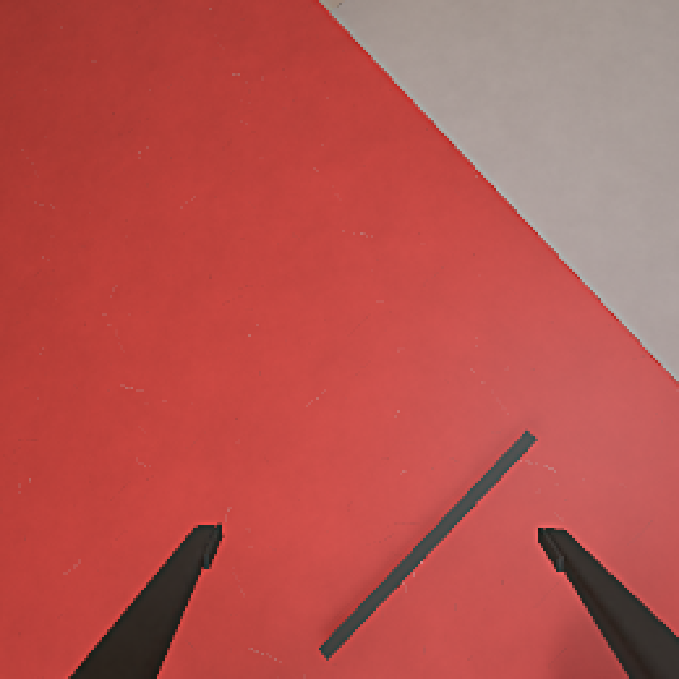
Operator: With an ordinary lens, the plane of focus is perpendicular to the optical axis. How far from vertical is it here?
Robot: ~68°
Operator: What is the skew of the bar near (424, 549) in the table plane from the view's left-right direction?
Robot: ~43°
